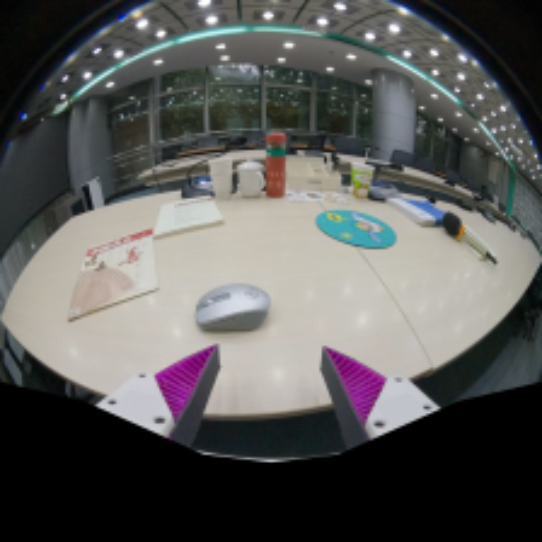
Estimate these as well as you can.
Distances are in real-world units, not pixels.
* **distance between pixel 383,281 and pixel 163,110:** 570.0 centimetres.
* **lens-to-pixel 272,260 distance:** 38.7 centimetres.
* **pixel 252,356 distance to camera:** 22.8 centimetres.
* **pixel 405,139 distance from viewpoint:** 293.7 centimetres.
* **measured depth of pixel 383,281:** 33.6 centimetres.
